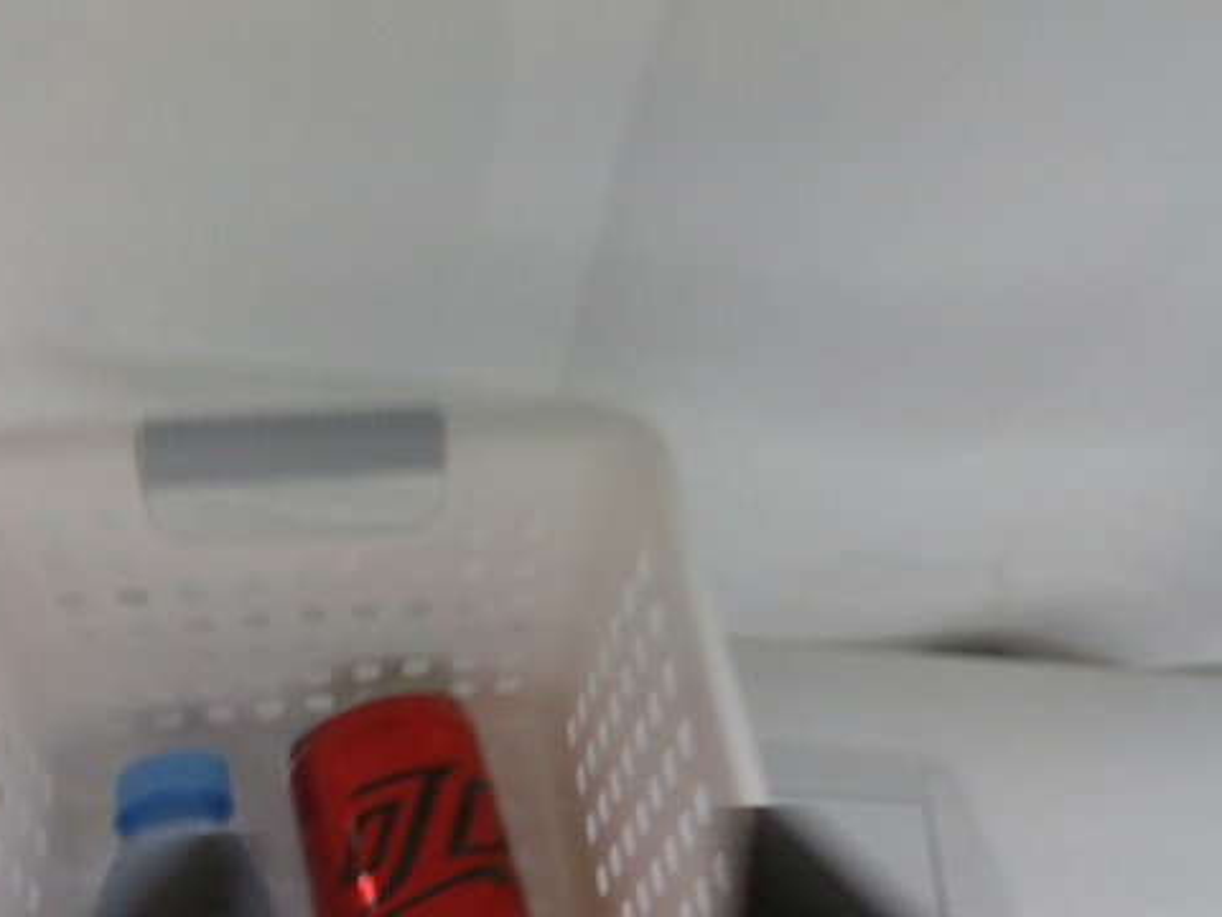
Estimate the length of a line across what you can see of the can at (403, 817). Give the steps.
Real size ≈ 5.4 cm
Edges: (302, 839), (494, 798)
Apparent size = √((494 - 302)² + (839 - 798)²) = 196 px
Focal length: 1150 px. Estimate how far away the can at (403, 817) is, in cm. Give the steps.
Distance from the camera = focal length × real size / apparent size = 1150 × 5.4 / 196 = 31.7 cm
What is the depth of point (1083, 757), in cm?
40.6
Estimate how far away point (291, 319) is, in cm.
25.3
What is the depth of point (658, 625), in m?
0.285
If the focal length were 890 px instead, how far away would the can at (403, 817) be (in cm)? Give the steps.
Distance from the camera = focal length × real size / apparent size = 890 × 5.4 / 196 = 24.5 cm
